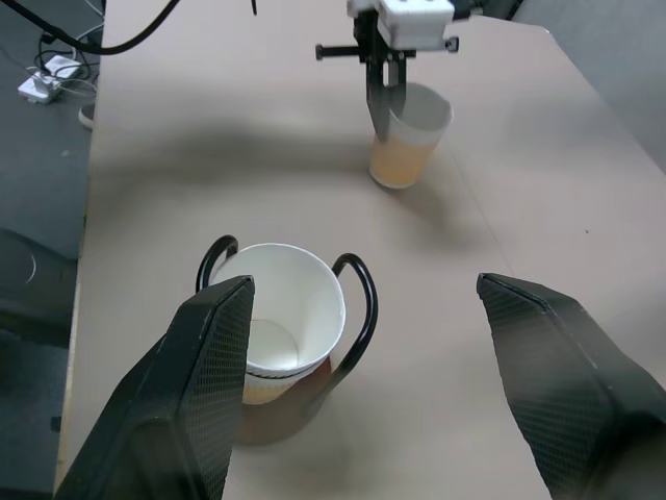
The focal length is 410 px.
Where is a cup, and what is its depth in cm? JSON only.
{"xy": [403, 145], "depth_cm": 37.7}
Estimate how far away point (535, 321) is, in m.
0.08
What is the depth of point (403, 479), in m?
0.28
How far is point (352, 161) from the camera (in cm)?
43.9
